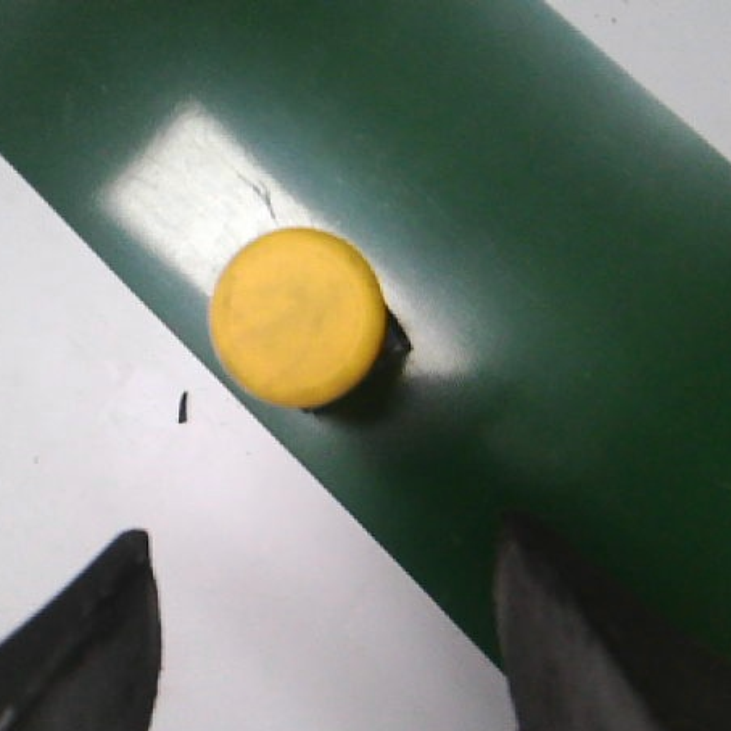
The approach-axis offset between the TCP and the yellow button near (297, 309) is 0.016 m.
